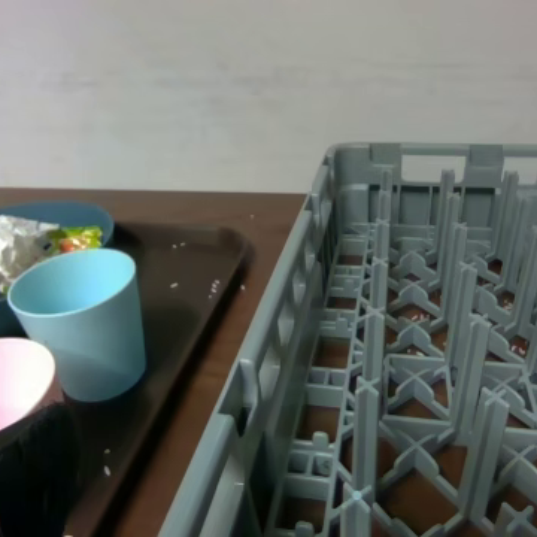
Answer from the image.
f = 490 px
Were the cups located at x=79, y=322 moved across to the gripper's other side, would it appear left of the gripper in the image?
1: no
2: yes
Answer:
1
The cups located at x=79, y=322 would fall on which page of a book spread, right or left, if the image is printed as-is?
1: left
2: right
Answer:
1
